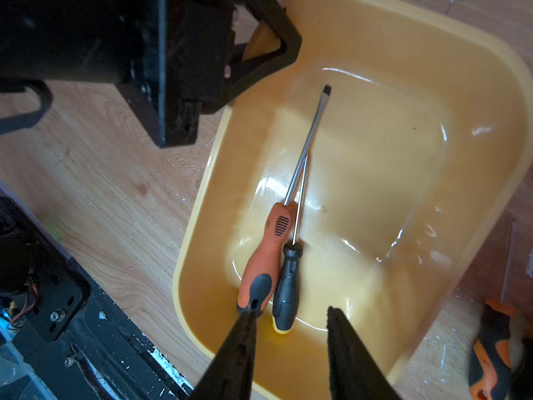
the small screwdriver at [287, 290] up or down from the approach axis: Down.
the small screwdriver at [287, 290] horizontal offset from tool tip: Left by 5mm.
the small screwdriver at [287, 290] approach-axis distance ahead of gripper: 77mm.
